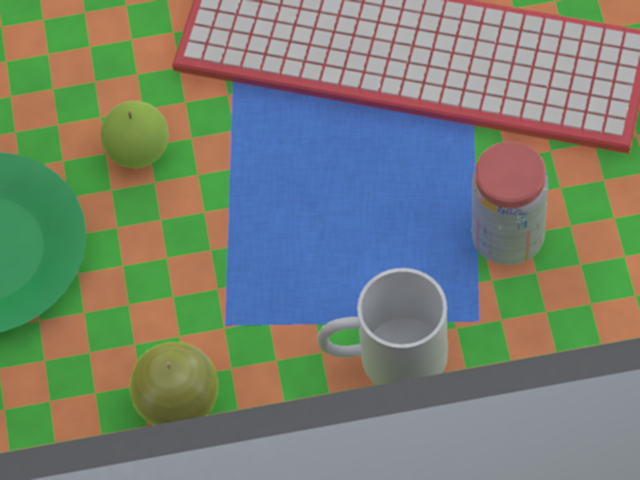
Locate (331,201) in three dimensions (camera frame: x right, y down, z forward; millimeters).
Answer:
(10, -35, 2095)

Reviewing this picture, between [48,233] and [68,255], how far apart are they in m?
0.036

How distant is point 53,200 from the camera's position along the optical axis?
6.879ft

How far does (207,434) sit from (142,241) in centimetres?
76.8

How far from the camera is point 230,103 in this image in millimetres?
2153

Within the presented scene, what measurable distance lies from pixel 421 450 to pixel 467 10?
0.859 metres

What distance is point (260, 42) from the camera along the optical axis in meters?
2.163

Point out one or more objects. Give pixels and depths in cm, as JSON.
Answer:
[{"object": "keyboard", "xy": [430, 62], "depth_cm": 214.6}, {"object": "jar", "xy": [509, 203], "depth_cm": 195.6}]

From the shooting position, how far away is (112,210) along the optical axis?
82.81 inches

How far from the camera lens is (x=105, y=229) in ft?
6.870

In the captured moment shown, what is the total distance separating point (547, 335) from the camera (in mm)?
2019

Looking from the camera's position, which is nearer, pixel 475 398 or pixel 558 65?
pixel 475 398

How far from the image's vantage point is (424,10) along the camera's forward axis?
217.1cm

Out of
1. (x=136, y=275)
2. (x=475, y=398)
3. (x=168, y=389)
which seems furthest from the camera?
(x=136, y=275)

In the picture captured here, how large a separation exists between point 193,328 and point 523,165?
0.327m

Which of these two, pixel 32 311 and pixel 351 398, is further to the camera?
pixel 32 311

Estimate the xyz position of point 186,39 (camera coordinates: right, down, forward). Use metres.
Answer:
(-0.126, -0.189, 2.173)

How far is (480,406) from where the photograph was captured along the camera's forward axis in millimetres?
1344
